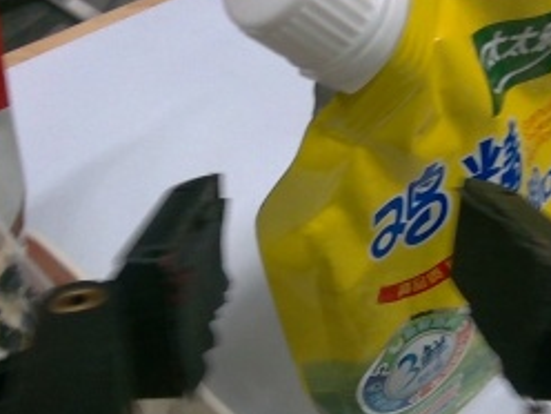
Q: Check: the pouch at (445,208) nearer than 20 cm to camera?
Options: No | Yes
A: Yes
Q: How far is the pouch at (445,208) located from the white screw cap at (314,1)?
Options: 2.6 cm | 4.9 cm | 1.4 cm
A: 4.9 cm
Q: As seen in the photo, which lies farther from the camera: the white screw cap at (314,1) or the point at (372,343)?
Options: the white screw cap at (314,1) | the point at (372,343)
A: the point at (372,343)
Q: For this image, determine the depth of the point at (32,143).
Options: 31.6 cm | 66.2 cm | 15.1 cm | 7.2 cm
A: 31.6 cm
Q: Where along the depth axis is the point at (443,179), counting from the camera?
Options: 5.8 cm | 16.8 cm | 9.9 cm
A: 9.9 cm
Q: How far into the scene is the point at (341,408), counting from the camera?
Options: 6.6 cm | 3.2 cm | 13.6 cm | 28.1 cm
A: 13.6 cm
